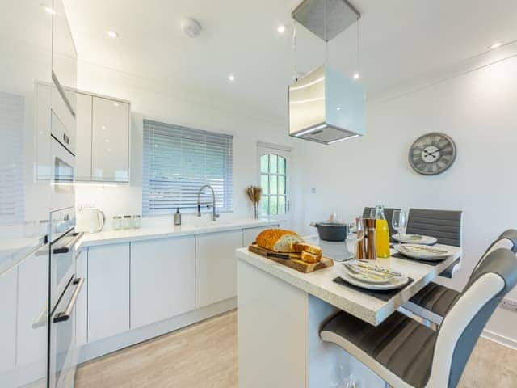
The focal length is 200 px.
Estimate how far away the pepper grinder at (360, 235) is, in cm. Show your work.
Endpoints: (361, 217), (359, 259)
Actual span ≈ 23.9 cm
Span in pixels = sqrt((361 - 359)^2 + (259 - 217)^2) = 42 px
Distance from the camera = focal length * actual span / span in pixels = 200 * 23.9 / 42 = 113.8 cm
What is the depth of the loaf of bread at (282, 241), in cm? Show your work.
Endpoints: (256, 235), (303, 242)
Actual span ≈ 27.0 cm
Span in pixels = sqrt((303 - 256)^2 + (242 - 235)^2) = 48 px
Distance from the camera = focal length * actual span / span in pixels = 200 * 27.0 / 48 = 112.5 cm
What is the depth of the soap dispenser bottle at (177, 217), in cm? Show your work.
Endpoints: (177, 207), (177, 225)
Actual span ≈ 21.8 cm
Span in pixels = 225 - 207 = 18 px
Distance from the camera = focal length * actual span / span in pixels = 200 * 21.8 / 18 = 242.2 cm
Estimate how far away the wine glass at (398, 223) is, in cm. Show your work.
Endpoints: (400, 208), (399, 241)
Actual span ≈ 23.1 cm
Span in pixels = sqrt((400 - 399)^2 + (241 - 208)^2) = 33 px
Distance from the camera = focal length * actual span / span in pixels = 200 * 23.1 / 33 = 140.0 cm
